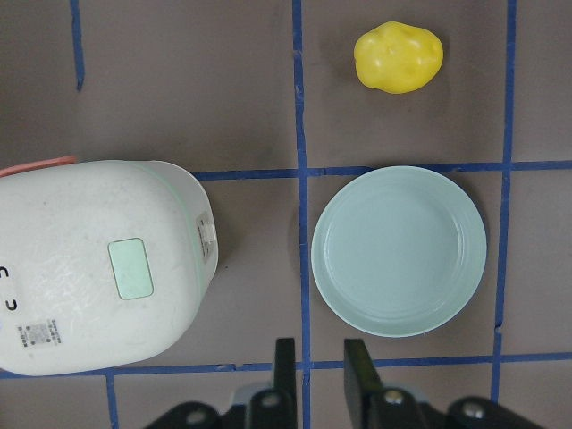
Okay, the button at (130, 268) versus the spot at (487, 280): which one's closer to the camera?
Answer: the button at (130, 268)
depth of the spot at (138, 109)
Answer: 470 mm
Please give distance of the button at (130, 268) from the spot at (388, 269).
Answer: 303 mm
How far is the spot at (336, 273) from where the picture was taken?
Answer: 489 mm
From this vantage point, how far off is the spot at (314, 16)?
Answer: 457 mm
